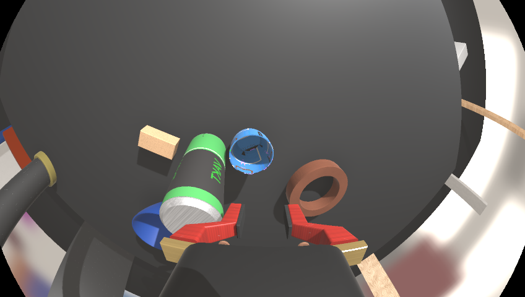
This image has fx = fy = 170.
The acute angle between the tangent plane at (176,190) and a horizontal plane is 90 degrees.
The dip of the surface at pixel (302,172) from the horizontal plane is 90 degrees.
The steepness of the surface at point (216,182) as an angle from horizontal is 90 degrees.
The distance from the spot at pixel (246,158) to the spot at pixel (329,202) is 180 millimetres.
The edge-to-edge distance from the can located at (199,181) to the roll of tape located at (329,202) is 113 millimetres.
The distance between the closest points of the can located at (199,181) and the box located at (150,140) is 16 millimetres.
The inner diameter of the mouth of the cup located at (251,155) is 49 millimetres.
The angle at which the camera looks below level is 63 degrees.
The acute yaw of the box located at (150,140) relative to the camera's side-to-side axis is 27 degrees.
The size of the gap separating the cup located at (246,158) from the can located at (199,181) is 7 millimetres.
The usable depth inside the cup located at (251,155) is 44 millimetres.
